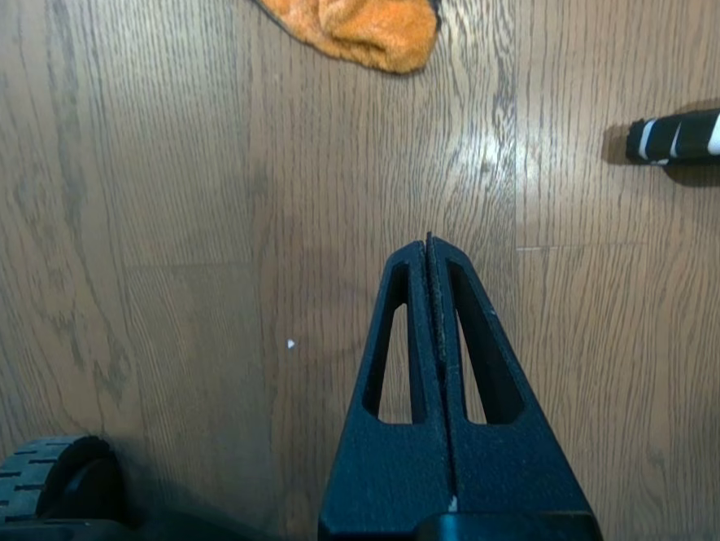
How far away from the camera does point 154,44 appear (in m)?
0.484

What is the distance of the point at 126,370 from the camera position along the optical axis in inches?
21.04

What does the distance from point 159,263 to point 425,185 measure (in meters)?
0.266

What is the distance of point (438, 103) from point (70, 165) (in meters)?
0.351

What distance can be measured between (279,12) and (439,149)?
18.6cm

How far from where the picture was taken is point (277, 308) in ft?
1.685

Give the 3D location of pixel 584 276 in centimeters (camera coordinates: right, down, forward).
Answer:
(21.6, 0.6, 49.3)

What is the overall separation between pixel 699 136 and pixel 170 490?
584 millimetres

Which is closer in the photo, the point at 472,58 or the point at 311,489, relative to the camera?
the point at 472,58

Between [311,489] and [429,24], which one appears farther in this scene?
[311,489]

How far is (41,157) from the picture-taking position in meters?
0.506

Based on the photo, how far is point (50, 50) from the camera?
48.9cm

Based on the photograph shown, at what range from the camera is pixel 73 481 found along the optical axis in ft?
1.532

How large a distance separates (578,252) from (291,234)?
274mm

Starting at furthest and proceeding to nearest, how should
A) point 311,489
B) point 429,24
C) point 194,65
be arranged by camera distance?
1. point 311,489
2. point 194,65
3. point 429,24

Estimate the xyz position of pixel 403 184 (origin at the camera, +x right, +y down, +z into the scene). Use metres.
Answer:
(0.041, -0.080, 0.488)

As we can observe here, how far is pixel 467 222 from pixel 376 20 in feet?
0.628

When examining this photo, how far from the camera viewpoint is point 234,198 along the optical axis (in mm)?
500

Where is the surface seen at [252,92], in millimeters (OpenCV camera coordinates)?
(-98, -163, 485)

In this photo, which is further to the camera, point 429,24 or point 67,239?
point 67,239

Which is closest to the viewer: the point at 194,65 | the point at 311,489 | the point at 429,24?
the point at 429,24

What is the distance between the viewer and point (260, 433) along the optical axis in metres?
0.534

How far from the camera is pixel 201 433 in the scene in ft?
1.768
